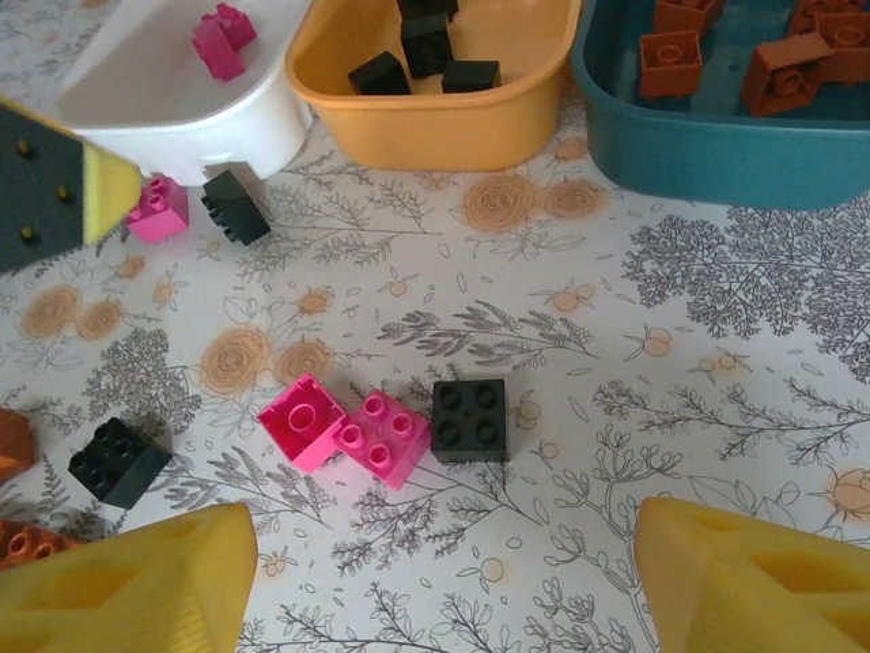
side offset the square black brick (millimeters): 12 to the right
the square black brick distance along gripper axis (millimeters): 119
